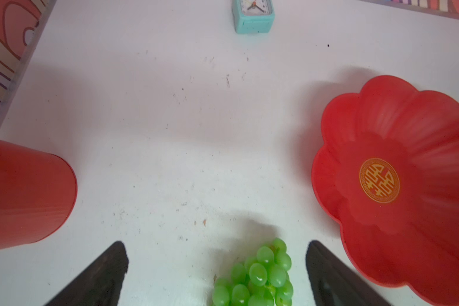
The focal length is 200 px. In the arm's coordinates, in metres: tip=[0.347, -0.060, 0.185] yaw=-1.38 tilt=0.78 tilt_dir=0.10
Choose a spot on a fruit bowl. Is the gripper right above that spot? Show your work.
Fruit bowl: pixel (403, 175)
Spot straight below the gripper: (202, 225)
Offset right in the image ≈ 0.295 m
Offset up in the image ≈ 0.062 m
Image right, in the arm's axes = (cos(yaw), sin(yaw)) = (cos(-1.38), sin(-1.38)) = (0.190, -0.982)
Image up, in the arm's axes = (-sin(yaw), cos(yaw)) = (0.982, 0.190)
Move = offset right × image right + offset up × image up = 0.295 × (0.190, -0.982) + 0.062 × (0.982, 0.190) = (0.117, -0.278) m
Goal = tip + move = (0.347, -0.060) + (0.117, -0.278) = (0.464, -0.338) m
Length of the move = √(0.117² + (-0.278)²) = 0.302 m
Lined up (within 0.02 m)? 0.302 ≥ 0.02, so no
